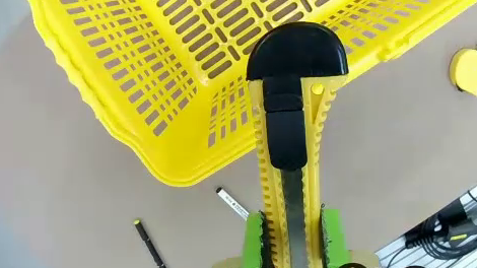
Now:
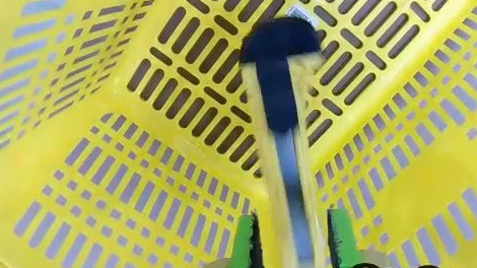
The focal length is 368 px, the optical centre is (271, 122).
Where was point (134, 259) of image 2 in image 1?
[114, 50]
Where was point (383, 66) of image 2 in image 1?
[309, 10]
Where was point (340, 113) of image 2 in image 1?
hidden
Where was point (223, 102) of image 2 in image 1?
[199, 4]
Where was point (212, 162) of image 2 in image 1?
[175, 46]
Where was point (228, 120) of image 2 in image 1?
[198, 17]
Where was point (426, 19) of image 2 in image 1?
out of view
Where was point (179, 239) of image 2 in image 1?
[143, 62]
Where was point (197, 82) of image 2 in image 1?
out of view
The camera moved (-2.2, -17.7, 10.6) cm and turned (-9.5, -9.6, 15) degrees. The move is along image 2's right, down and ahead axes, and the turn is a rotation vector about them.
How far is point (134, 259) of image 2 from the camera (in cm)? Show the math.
Same point in image 1: (114, 50)
Lens distortion: too large to triangulate
Estimated depth ≈ 21.9 cm
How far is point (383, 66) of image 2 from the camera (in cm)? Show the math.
Same point in image 1: (309, 10)
Lens distortion: small
Without the rotation = (309, 10) rotated by (9.5, 9.6, -15) degrees = (335, -80)
Disparity in y = -80 - 66 = -146 px
Pixels from centre = -80 - 122 = -202 px
Depth = (focal length · move down - pixels from centre · move ahead) / disparity = (368 · (-17.7) - (-202) · 10.6) / (-146) = (-6513.6 - (-2141.2)) / (-146) = -4372.4 / (-146) = 29.9 cm
